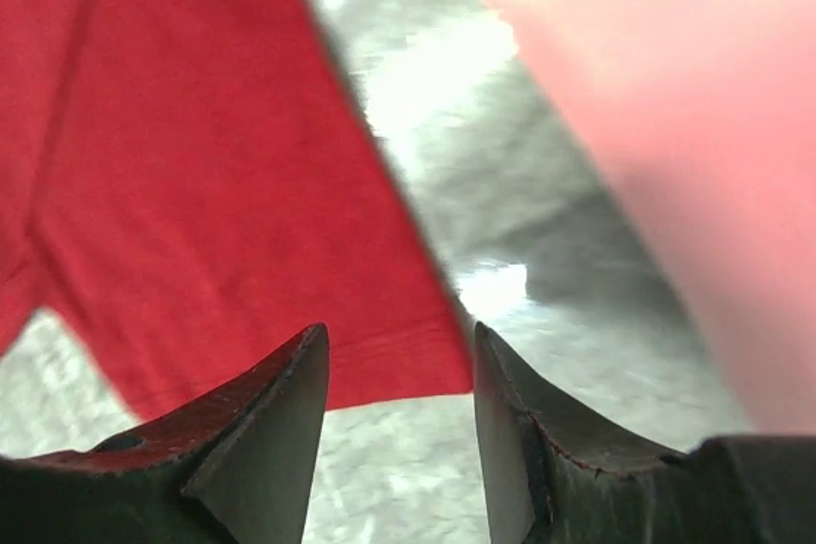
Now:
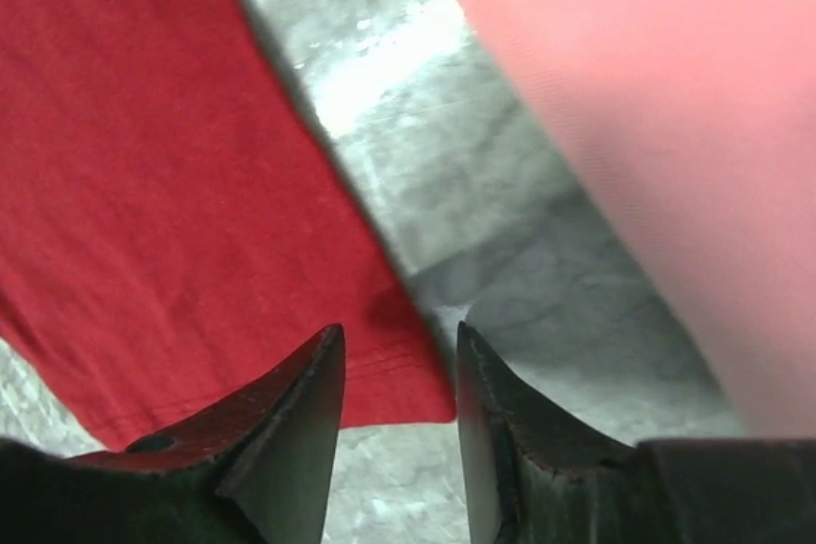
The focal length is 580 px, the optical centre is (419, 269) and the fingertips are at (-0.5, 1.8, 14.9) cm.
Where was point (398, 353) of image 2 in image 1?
[425, 329]
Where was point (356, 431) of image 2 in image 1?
[381, 406]
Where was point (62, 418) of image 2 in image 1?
[100, 394]
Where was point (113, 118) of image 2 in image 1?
[188, 112]
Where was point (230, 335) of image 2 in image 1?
[272, 313]
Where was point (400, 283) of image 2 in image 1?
[431, 265]
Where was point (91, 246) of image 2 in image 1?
[152, 228]
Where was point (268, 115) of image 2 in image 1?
[326, 112]
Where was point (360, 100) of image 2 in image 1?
[408, 103]
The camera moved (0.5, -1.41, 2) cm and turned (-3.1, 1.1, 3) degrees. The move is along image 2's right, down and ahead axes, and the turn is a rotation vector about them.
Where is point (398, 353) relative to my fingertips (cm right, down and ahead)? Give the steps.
In image 1: (425, 329)
Lens distortion: small
Corrected for the turn = (425, 329) rotated by (3.1, -1.1, -3) degrees = (416, 297)
Shift in y = 297 - 353 = -56 px
Pixels from centre = 297 - 269 = 28 px
Depth = (focal length × move down - pixels from centre × move ahead) / shift = (580 × (-1.41) - 28 × 2) / (-56) = (-817.8 - 56) / (-56) = -873.8 / (-56) = 15.6 cm
Right of the camera = (x - centre x) × depth / focal length = (398 - 419) × 15.6 / 580 = -0.6 cm
Down from the camera = (y - centre y) × depth / focal length = (353 - 269) × 15.6 / 580 = 2.3 cm
From the fingertips = (right, down, depth) - fingertips = (-0.6, 2.3, 15.6) - (-0.5, 1.8, 14.9) = (-0.1, 0.5, 0.7) cm
Would closing now pinch that exact spot? yes
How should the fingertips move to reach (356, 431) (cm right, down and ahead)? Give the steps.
In image 1: (381, 406)
Lens distortion: small
Corrected for the turn = (381, 406) rotated by (3.1, -1.1, -3) degrees = (377, 375)
Shift in y = 375 - 431 = -56 px
Pixels from centre = 375 - 269 = 106 px
Depth = (focal length × move down - pixels from centre × move ahead) / shift = (580 × (-1.41) - 106 × 2) / (-56) = (-817.8 - 212) / (-56) = -1029.8 / (-56) = 18.4 cm
Right of the camera = (x - centre x) × depth / focal length = (356 - 419) × 18.4 / 580 = -2.0 cm
Down from the camera = (y - centre y) × depth / focal length = (431 - 269) × 18.4 / 580 = 5.1 cm
From the fingertips = (right, down, depth) - fingertips = (-2.0, 5.1, 18.4) - (-0.5, 1.8, 14.9) = (-1.5, 3.3, 3.5) cm
Would closing now pinch that exact spot? no
